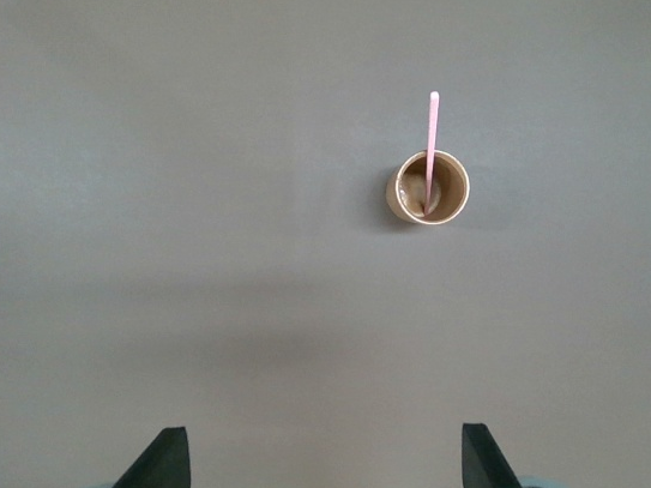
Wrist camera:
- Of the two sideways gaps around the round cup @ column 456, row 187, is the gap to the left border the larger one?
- yes
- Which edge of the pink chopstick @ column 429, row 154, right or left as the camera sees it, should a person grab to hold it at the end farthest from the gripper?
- right
